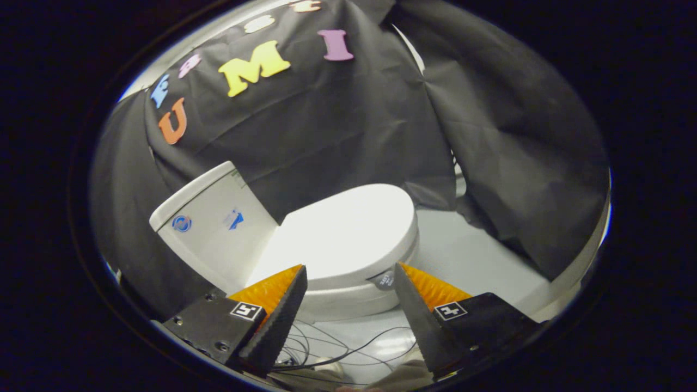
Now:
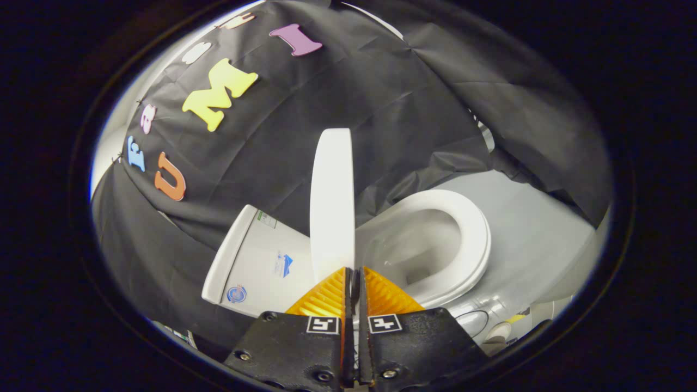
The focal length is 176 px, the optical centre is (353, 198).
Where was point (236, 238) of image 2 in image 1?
[206, 180]
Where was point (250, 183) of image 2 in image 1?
[237, 151]
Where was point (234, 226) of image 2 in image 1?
[208, 172]
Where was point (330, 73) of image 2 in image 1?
[347, 84]
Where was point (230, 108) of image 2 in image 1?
[255, 83]
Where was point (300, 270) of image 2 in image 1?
[245, 230]
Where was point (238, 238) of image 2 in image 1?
[207, 181]
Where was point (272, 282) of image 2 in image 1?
[217, 228]
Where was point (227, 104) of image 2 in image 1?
[254, 80]
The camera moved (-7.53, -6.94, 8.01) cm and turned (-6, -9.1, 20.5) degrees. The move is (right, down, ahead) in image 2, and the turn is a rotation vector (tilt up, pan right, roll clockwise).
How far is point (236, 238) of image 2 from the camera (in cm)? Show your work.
Same point in image 1: (206, 180)
Lens distortion: too large to triangulate
Depth ≈ 36.9 cm
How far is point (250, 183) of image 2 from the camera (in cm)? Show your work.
Same point in image 1: (237, 151)
Lens distortion: too large to triangulate
Depth ≈ 91.6 cm
